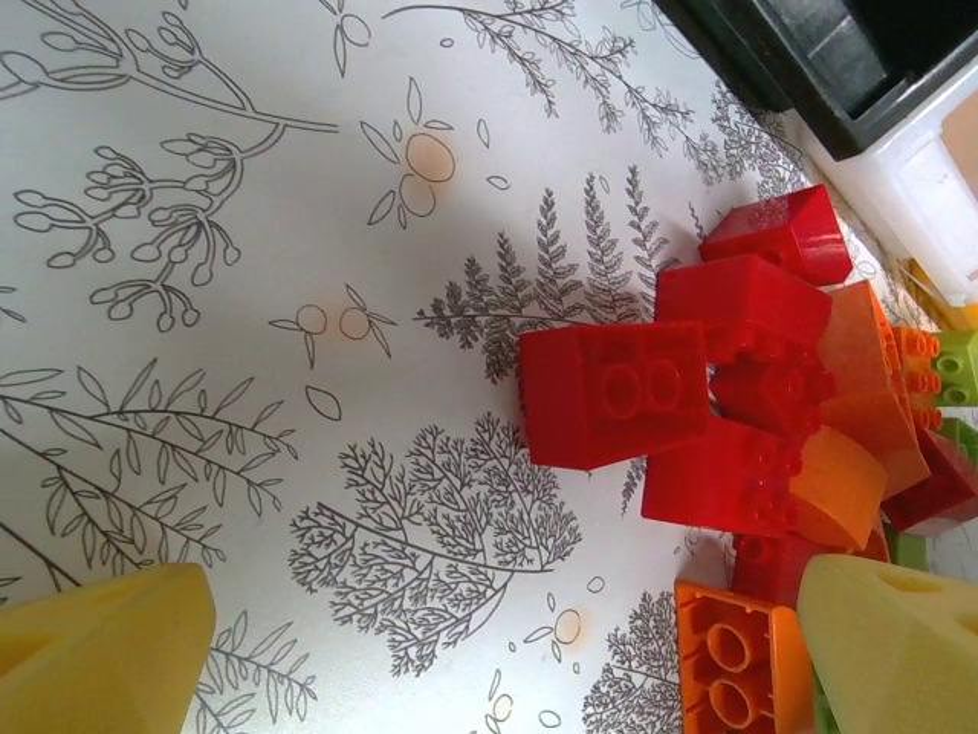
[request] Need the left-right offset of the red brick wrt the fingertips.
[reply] Right by 25 mm.
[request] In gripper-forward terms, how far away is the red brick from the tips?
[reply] 53 mm.
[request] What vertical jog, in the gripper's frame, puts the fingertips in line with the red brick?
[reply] Up by 6 mm.
